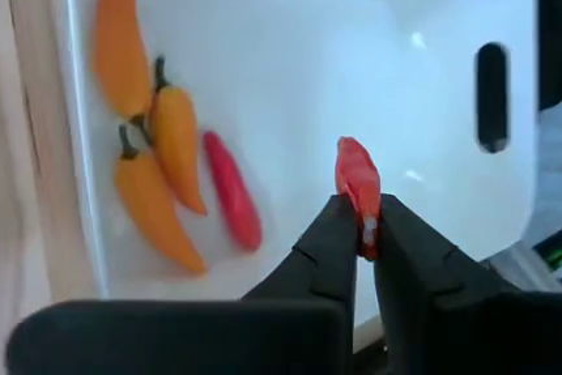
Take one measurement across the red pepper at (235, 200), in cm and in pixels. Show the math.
Physical span ≈ 5.6 cm
Edges: (213, 132), (252, 250)
Span in the image = √((252 − 213)² + (250 − 132)²) = 124 px
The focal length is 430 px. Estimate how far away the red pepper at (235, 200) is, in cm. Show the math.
Depth = focal length × physical span / span in the image = 430 × 5.6 / 124 = 19.4 cm
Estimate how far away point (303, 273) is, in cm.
6.4
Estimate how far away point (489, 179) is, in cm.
22.3
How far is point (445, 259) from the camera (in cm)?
6.9
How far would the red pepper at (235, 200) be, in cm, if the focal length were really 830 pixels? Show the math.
Depth = focal length × physical span / span in the image = 830 × 5.6 / 124 = 37.5 cm
